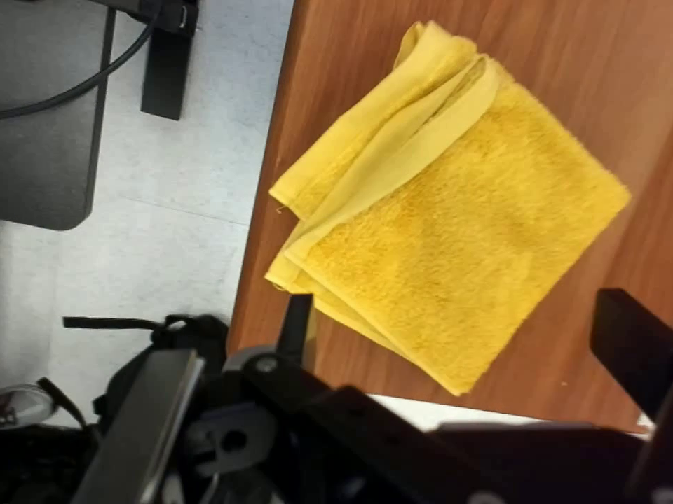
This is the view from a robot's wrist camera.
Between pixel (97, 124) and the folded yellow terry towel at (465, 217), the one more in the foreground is the folded yellow terry towel at (465, 217).
